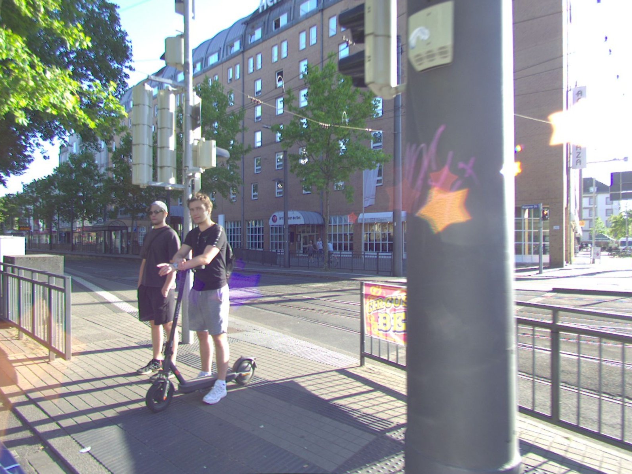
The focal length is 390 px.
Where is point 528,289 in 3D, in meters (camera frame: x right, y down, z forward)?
(6.42, 1.56, 12.39)

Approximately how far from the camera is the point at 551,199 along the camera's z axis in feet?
81.9

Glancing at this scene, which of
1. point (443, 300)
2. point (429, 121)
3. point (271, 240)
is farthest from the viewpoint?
point (271, 240)

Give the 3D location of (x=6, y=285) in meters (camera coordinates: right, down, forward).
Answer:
(-4.93, 0.75, 5.99)

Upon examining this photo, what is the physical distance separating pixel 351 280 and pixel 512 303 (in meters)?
6.39

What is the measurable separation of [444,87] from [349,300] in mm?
8827

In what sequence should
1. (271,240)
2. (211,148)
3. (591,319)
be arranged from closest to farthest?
1. (211,148)
2. (591,319)
3. (271,240)

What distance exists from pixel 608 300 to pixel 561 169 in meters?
16.7

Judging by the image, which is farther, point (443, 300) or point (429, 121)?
point (443, 300)

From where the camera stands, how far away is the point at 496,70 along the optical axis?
5.59ft

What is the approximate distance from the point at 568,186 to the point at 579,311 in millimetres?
24079

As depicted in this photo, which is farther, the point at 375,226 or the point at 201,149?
the point at 375,226

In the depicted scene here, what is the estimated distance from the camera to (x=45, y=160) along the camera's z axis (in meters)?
30.4

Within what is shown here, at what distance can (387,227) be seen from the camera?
32.4 m

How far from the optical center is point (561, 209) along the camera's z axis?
2464cm

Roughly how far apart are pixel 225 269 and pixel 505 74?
2650mm

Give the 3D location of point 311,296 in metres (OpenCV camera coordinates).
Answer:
(-0.15, 1.59, 10.77)

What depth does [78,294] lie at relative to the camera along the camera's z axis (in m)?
9.69

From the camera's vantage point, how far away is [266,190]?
41542mm

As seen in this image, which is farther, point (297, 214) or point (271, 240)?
point (271, 240)

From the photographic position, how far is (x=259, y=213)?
1659 inches

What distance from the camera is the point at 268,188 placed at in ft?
135

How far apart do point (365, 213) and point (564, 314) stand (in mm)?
25352
